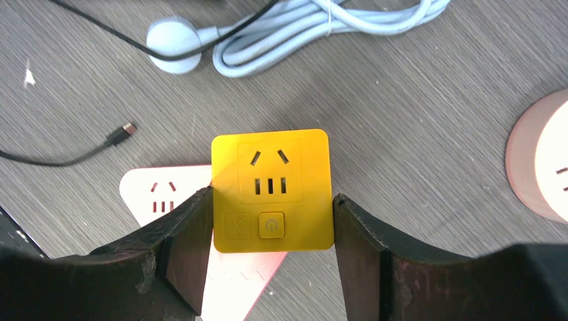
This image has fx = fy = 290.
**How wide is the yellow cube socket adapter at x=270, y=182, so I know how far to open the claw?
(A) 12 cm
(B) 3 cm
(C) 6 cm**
(C)

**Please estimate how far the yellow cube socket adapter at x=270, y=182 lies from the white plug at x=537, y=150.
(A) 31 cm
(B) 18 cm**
(B)

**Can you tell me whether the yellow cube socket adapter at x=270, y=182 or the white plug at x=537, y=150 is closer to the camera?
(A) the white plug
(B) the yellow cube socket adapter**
(B)

